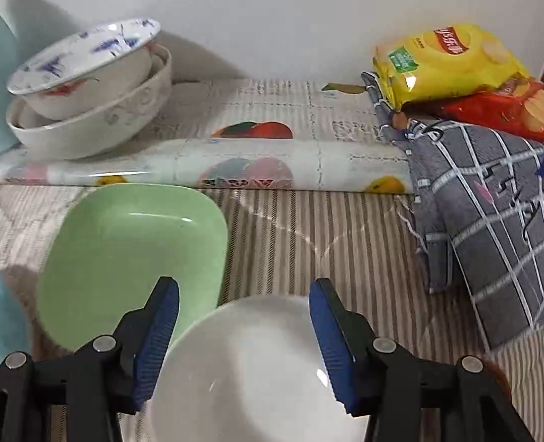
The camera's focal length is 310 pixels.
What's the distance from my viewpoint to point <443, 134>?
about 215 millimetres
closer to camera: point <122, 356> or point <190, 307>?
point <122, 356>
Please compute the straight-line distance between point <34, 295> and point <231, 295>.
about 175 millimetres
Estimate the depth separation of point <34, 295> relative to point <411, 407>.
about 148 millimetres
